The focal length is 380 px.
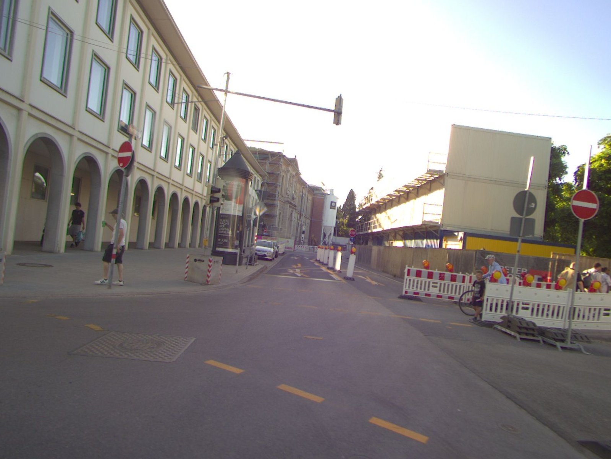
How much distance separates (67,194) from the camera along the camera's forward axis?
13960 millimetres

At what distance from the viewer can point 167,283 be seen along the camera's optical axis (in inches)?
398

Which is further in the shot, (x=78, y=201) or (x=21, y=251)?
(x=78, y=201)

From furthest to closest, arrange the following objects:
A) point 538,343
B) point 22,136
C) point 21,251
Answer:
1. point 21,251
2. point 22,136
3. point 538,343

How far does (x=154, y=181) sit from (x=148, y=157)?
1.42 metres

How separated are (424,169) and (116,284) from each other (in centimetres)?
2087

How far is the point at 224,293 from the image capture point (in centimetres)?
968

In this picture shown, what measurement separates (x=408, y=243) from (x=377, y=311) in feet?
61.9

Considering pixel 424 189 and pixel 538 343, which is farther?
pixel 424 189

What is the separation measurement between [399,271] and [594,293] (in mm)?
15676

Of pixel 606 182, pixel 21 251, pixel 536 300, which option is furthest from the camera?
pixel 606 182

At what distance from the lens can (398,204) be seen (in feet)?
101

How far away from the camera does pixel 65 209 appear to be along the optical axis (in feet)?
45.7

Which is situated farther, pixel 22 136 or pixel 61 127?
pixel 61 127

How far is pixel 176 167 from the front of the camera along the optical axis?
25.4m

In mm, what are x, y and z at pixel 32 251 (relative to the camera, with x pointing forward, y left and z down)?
(13167, 9143, 734)

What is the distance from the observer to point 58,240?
1382 centimetres

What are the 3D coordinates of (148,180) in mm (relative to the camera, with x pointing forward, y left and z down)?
(21325, 8584, -2586)

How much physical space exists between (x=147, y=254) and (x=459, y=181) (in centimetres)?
1690

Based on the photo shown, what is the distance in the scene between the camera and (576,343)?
8.03 m

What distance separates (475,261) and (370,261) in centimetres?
2014

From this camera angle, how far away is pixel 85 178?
2134cm

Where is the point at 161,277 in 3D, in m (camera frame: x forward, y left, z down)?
(11.08, 4.14, 1.34)
